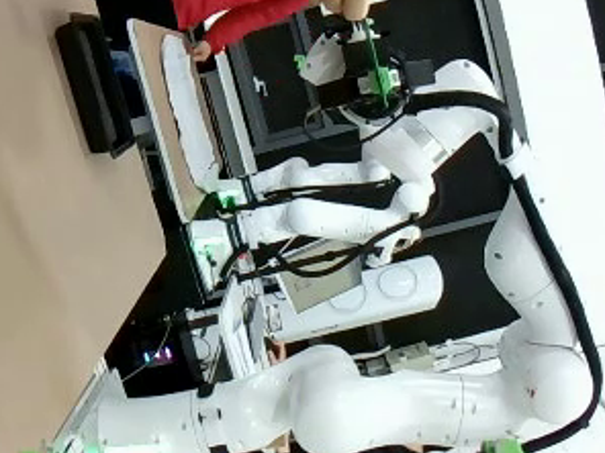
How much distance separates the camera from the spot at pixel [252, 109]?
Roughly 488 cm.
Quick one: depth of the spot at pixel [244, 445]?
Roughly 104 cm from the viewpoint.
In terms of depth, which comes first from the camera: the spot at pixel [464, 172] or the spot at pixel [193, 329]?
Pretty sure it's the spot at pixel [193, 329].
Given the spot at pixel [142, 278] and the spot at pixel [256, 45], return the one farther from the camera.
the spot at pixel [256, 45]
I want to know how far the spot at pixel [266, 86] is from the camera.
Depth: 504 cm.
